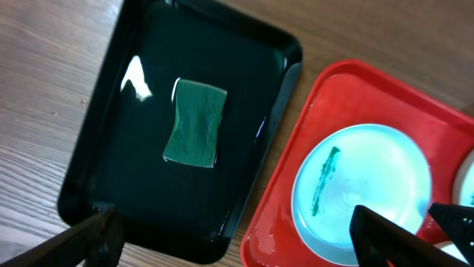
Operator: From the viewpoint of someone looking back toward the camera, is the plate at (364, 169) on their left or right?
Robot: Left
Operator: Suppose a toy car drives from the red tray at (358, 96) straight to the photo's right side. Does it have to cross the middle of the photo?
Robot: No
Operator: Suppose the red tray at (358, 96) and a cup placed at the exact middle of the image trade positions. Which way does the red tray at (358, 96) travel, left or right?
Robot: Left
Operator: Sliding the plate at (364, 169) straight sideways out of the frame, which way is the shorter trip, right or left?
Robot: Right
